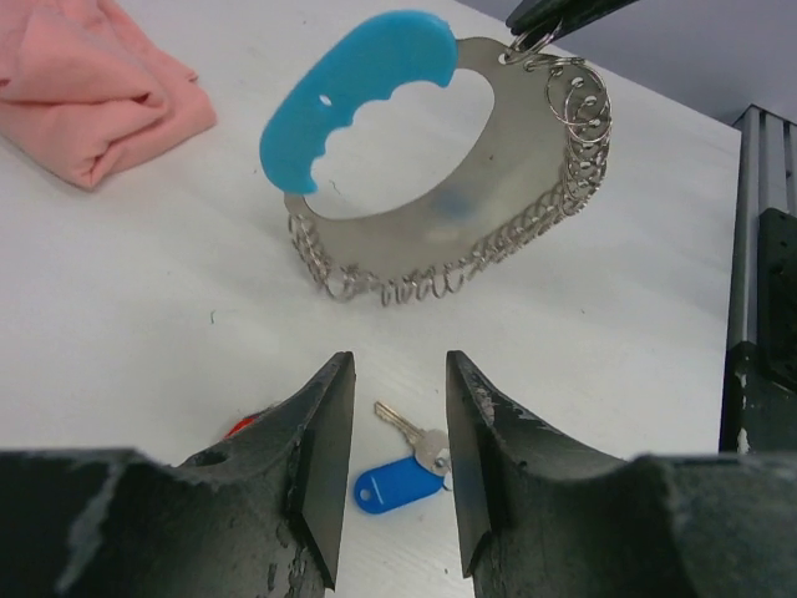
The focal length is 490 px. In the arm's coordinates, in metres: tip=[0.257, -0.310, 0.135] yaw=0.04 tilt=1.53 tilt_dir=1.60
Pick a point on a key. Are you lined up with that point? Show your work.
Key: pixel (430, 442)
Where the gripper would land if lowered straight down: (361, 478)
Error right in the picture ≈ 0.036 m
Error up in the picture ≈ 0.021 m
Picture right, in the arm's axes = (cos(yaw), sin(yaw)) = (cos(0.04), sin(0.04)) = (0.999, 0.040)
Picture up, in the arm's axes = (-sin(yaw), cos(yaw)) = (-0.040, 0.999)
Move = error right · picture right + error up · picture up = 0.036 · (0.999, 0.040) + 0.021 · (-0.040, 0.999) = (0.035, 0.022) m
New position = tip + move = (0.257, -0.310) + (0.035, 0.022) = (0.292, -0.288) m
Length of the move = √(0.035² + 0.022²) = 0.041 m
Lined up (within 0.02 m)? 0.041 ≥ 0.02, so no
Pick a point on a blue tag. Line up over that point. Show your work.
Blue tag: pixel (389, 486)
Where the gripper would land if lowered straight down: (361, 478)
Error right in the picture ≈ 0.014 m
Error up in the picture ≈ -0.004 m
Picture right, in the arm's axes = (cos(yaw), sin(yaw)) = (cos(0.04), sin(0.04)) = (0.999, 0.040)
Picture up, in the arm's axes = (-sin(yaw), cos(yaw)) = (-0.040, 0.999)
Move = error right · picture right + error up · picture up = 0.014 · (0.999, 0.040) + (-0.004) · (-0.040, 0.999) = (0.014, -0.003) m
New position = tip + move = (0.257, -0.310) + (0.014, -0.003) = (0.271, -0.313) m
Length of the move = √(0.014² + (-0.003)²) = 0.014 m
Lined up already (within 0.02 m)? 0.014 < 0.02, so yes
